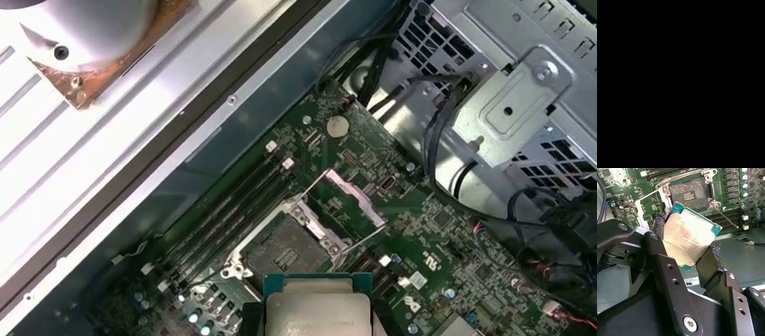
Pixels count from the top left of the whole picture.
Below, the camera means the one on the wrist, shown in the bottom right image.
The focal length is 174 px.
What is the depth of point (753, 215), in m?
0.314
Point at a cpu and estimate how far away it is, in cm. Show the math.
Pixel: (689, 235)
Edges: (664, 225), (706, 249)
Apparent span = sqrt((706 - 664)^2 + (249 - 225)^2) = 48 px
Actual span ≈ 4.0 cm
Distance from the camera = focal length * actual span / apparent span = 174 * 4.0 / 48 = 14.5 cm
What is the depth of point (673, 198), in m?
0.296
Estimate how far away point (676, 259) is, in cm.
15.5
